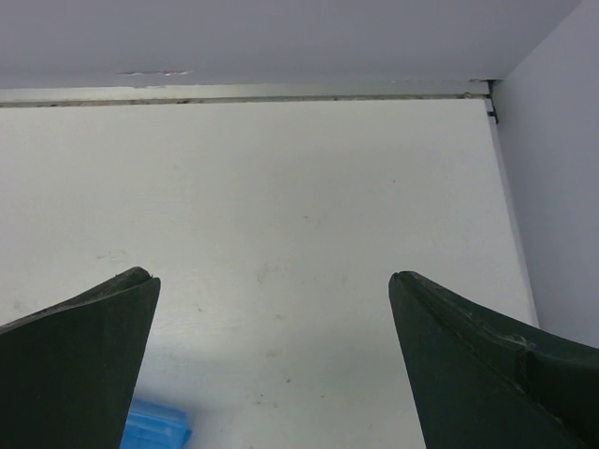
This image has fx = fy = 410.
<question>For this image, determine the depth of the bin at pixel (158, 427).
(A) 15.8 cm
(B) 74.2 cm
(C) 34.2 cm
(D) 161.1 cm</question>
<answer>(C)</answer>
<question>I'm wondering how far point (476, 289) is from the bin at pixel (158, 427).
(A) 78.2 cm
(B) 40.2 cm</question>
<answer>(B)</answer>
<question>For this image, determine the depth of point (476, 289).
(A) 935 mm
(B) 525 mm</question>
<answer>(B)</answer>
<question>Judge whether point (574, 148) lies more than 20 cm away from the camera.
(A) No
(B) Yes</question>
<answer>(B)</answer>
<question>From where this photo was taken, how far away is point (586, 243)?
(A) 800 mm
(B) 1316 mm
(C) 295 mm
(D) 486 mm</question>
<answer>(D)</answer>
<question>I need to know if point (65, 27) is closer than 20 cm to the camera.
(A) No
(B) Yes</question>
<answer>(A)</answer>
